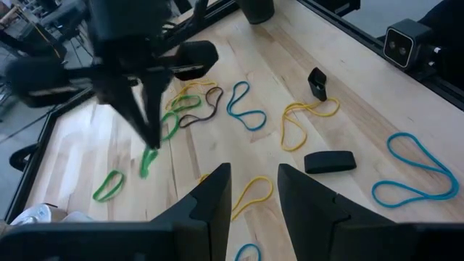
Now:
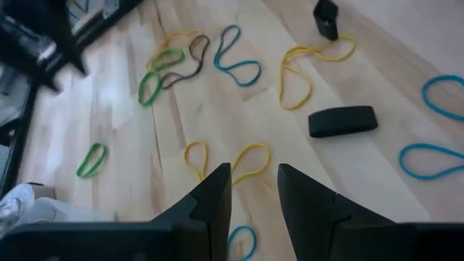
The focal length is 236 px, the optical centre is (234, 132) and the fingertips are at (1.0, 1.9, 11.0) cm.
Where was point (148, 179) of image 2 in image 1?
[164, 205]
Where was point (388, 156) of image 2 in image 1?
[364, 190]
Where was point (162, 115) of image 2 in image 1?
[178, 150]
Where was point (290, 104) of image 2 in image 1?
[289, 147]
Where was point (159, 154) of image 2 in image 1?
[175, 183]
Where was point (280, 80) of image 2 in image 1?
[281, 127]
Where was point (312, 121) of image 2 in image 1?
[307, 161]
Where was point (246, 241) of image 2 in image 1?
[252, 257]
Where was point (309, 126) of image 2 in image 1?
[304, 164]
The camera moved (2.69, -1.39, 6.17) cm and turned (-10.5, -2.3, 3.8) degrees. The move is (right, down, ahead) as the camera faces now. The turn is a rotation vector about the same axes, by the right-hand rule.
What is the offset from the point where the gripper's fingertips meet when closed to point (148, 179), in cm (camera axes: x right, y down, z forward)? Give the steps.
Match in image 1: (164, 205)
Lens distortion: small
Corrected for the turn = (164, 205) rotated by (10.5, 2.3, -3.8) degrees = (180, 163)
Disparity in x = 180 - 148 = 32 px
Pixels from centre = 180 - 234 = -54 px
Depth = (focal length · move right - pixels from centre · move ahead) / disparity = (236 · 2.69 - (-54) · 6.17) / 32 = (634.84 - (-333.18)) / 32 = 968.02 / 32 = 30.3 cm
Right of the camera = (x - centre x) · depth / focal length = (148 - 234) · 30.3 / 236 = -11.0 cm
Down from the camera = (y - centre y) · depth / focal length = (179 - 132) · 30.3 / 236 = 6.0 cm
From the fingertips = (right, down, depth) - fingertips = (-11.0, 6.0, 30.3) - (1.0, 1.9, 11.0) = (-12.0, 4.1, 19.3) cm
Between the fingers? no
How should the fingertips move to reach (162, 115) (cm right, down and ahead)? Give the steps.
Match in image 1: (178, 150)
Lens distortion: small
Corrected for the turn = (178, 150) rotated by (10.5, 2.3, -3.8) degrees = (188, 110)
Disparity in x = 188 - 162 = 26 px
Pixels from centre = 188 - 234 = -46 px
Depth = (focal length · move right - pixels from centre · move ahead) / disparity = (236 · 2.69 - (-46) · 6.17) / 26 = (634.84 - (-283.82)) / 26 = 918.66 / 26 = 35.3 cm
Right of the camera = (x - centre x) · depth / focal length = (162 - 234) · 35.3 / 236 = -10.8 cm
Down from the camera = (y - centre y) · depth / focal length = (115 - 132) · 35.3 / 236 = -2.5 cm
From the fingertips = (right, down, depth) - fingertips = (-10.8, -2.5, 35.3) - (1.0, 1.9, 11.0) = (-11.8, -4.4, 24.3) cm
Between the fingers? no
